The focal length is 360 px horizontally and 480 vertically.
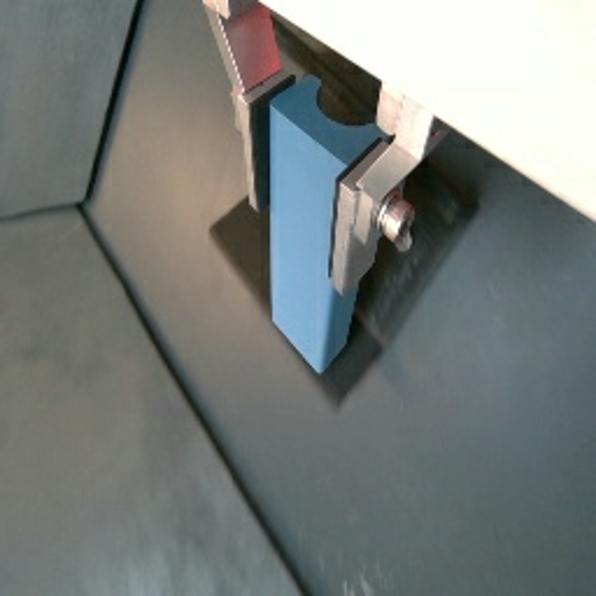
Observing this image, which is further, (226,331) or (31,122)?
(31,122)

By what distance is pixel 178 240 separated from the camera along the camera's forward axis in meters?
0.31

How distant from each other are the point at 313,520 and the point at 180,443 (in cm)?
11.7

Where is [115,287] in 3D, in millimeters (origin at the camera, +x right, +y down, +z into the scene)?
(-168, -7, 346)

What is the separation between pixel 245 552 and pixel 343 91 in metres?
0.25

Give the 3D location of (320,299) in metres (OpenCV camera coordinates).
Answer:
(0.013, 0.000, 0.157)

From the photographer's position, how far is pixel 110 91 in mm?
326

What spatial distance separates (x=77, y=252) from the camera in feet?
1.18

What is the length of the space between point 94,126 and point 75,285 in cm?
11.4

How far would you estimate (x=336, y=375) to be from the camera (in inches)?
8.13

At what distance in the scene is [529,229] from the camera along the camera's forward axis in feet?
0.58

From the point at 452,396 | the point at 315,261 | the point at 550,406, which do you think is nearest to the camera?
the point at 315,261

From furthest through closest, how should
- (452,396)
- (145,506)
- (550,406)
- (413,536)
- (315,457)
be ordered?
(145,506)
(315,457)
(413,536)
(452,396)
(550,406)

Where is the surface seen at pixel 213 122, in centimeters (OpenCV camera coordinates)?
(-5.9, -10.0, 27.5)

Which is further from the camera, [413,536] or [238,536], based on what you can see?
[238,536]

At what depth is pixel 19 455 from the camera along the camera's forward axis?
0.971 ft

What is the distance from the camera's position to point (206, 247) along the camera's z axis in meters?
0.29

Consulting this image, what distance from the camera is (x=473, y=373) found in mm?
196

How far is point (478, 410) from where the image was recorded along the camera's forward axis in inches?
7.75

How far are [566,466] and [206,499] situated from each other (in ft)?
0.77

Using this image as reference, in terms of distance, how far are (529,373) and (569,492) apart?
0.05 metres

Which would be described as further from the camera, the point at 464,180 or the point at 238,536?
the point at 238,536

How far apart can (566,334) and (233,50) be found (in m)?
0.18
